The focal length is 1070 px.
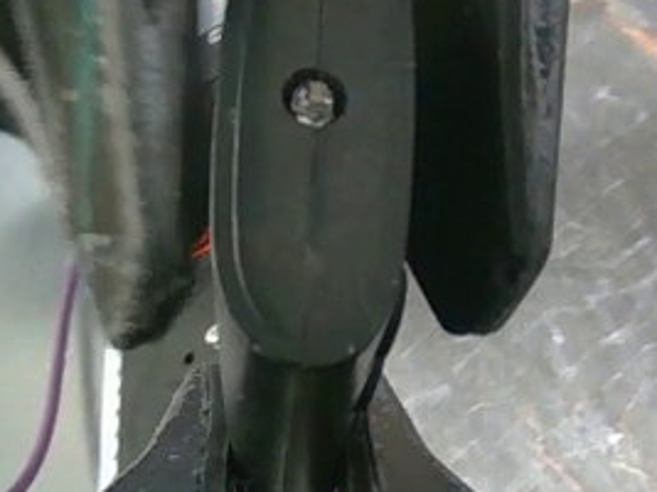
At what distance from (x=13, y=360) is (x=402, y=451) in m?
0.491

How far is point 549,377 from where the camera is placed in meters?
0.374

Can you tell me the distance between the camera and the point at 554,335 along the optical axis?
0.381 m

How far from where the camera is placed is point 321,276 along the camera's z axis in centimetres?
7.9

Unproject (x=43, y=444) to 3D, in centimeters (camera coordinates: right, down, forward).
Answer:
(-14.1, 9.8, 52.1)

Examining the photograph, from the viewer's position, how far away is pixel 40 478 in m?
0.512

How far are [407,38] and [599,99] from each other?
13.60 inches

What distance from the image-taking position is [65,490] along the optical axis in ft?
1.630

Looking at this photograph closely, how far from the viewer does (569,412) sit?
365 mm

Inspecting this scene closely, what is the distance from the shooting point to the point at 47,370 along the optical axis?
543 millimetres

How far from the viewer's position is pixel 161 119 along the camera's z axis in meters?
0.084

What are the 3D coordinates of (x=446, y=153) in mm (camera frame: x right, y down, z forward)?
(11, -8, 96)

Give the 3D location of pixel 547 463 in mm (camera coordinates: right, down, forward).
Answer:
(74, 74, 362)

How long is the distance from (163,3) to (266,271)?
0.074ft

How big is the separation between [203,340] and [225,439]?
1.179 ft

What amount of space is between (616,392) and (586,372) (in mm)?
14

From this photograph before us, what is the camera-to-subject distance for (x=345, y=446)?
0.349 feet
